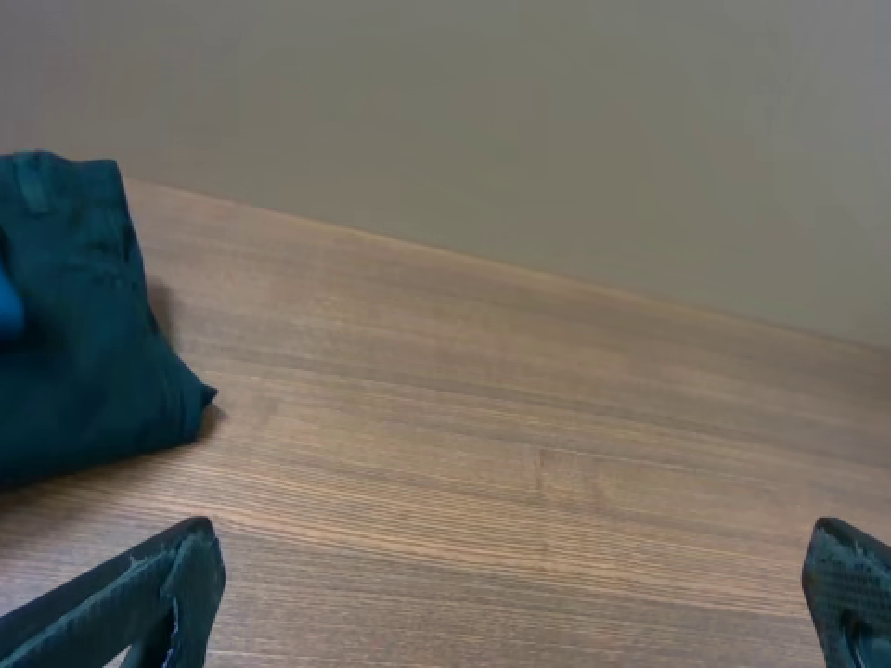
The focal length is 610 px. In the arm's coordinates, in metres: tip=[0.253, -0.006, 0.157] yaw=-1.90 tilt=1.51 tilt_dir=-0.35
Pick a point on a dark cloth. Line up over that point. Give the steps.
Dark cloth: at (58, 401)
Where the gripper would land: below the image
Offset right in the image ≈ -0.171 m
Offset up in the image ≈ 0.145 m
Image right, in the arm's axes = (cos(yaw), sin(yaw)) = (cos(-1.90), sin(-1.90)) = (-0.323, -0.946)
Image up, in the arm's axes = (-sin(yaw), cos(yaw)) = (0.946, -0.323)
Move = offset right * image right + offset up * image up = -0.171 * (-0.323, -0.946) + 0.145 * (0.946, -0.323) = (0.192, 0.115) m
Target = tip + move = (0.253, -0.006) + (0.192, 0.115) = (0.445, 0.109) m
Length of the move = sqrt(0.192^2 + 0.115^2) = 0.224 m
Already lined up (within 0.02 m)? 0.224 >= 0.02, so no
